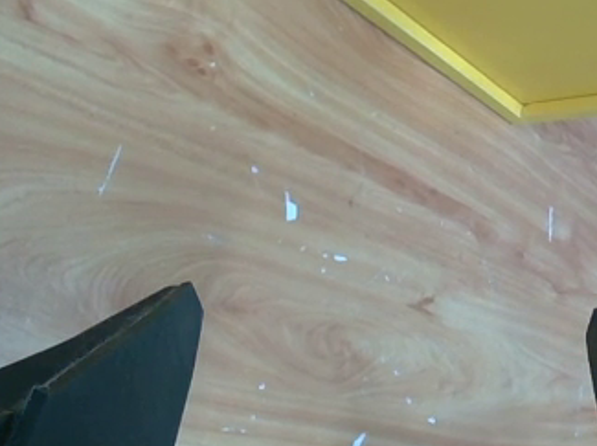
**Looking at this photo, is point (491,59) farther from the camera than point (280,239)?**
Yep

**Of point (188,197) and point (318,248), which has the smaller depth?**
point (188,197)

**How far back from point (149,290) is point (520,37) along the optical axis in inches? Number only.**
3.1

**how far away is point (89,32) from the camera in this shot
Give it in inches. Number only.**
11.5

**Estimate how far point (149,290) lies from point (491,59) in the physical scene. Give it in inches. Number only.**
9.6

